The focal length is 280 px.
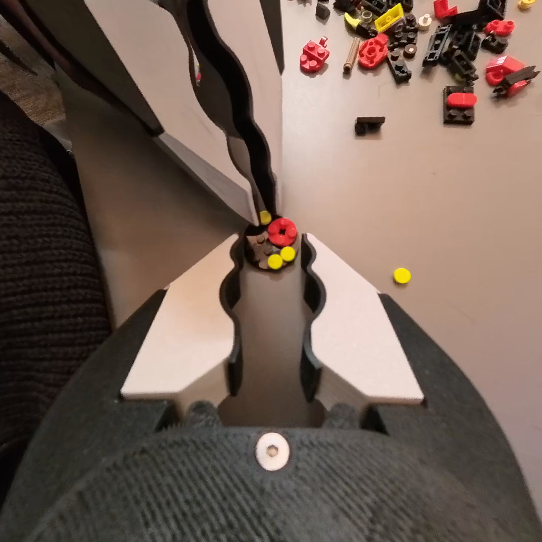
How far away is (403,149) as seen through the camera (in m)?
0.162

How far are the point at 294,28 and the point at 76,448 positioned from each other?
0.248m

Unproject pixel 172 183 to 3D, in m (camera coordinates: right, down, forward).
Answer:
(-0.061, -0.055, 0.172)

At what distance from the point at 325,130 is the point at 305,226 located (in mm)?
65

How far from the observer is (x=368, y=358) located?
7.2 cm

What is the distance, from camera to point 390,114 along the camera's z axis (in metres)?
0.167

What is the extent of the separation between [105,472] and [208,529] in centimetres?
2.0

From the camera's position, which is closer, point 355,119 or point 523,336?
point 523,336

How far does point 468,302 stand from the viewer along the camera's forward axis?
0.142m

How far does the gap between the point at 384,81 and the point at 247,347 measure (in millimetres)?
184

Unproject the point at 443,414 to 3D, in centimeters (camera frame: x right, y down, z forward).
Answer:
(3.7, 3.0, 6.0)

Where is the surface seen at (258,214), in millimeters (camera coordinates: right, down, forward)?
(-6, -30, 146)

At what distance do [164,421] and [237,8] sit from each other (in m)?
0.142

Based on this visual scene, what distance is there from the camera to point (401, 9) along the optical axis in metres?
0.166

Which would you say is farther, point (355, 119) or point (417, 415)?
point (355, 119)

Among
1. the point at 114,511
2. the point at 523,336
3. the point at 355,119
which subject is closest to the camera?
the point at 114,511

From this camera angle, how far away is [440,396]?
0.209ft

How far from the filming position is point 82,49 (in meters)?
0.084

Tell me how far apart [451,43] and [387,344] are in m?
0.201

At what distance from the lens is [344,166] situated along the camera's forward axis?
6.43 inches

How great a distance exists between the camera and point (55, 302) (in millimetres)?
132

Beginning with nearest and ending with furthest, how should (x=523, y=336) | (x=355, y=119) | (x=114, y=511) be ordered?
1. (x=114, y=511)
2. (x=523, y=336)
3. (x=355, y=119)
